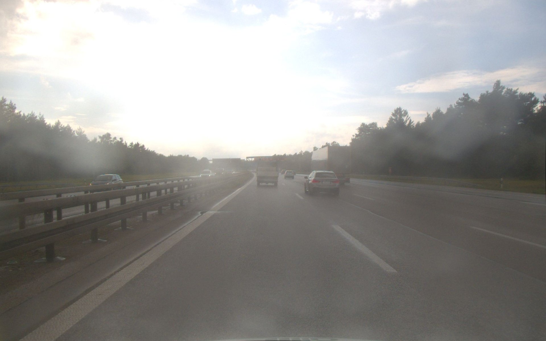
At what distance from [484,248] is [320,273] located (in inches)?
168

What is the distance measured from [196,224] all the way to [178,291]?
6.96 meters

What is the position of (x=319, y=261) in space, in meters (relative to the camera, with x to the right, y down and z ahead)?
(0.72, 1.52, 7.77)

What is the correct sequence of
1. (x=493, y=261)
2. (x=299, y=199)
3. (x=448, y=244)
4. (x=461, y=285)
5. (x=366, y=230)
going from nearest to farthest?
(x=461, y=285), (x=493, y=261), (x=448, y=244), (x=366, y=230), (x=299, y=199)

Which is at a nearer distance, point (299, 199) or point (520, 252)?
point (520, 252)

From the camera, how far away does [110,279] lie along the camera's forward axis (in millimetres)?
6361

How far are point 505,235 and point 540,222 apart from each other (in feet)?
11.9

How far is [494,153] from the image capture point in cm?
7130

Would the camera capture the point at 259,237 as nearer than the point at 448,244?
No

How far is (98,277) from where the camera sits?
6498 mm

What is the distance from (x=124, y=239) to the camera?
1021 centimetres

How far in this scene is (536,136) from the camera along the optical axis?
5759 cm

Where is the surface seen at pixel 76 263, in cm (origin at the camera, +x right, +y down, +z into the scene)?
(-322, 147, 738)

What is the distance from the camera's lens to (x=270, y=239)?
10.1m

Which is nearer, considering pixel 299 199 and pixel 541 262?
pixel 541 262

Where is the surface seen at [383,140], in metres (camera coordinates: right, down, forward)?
(10.98, -2.72, 47.56)

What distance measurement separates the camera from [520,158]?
62680 mm

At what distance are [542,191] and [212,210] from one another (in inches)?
1129

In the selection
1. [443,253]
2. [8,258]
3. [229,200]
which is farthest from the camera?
[229,200]

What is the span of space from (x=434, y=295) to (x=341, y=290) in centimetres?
113

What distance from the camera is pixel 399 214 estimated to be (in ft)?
53.6

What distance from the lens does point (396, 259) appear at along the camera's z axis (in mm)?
7741

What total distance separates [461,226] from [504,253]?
442 cm
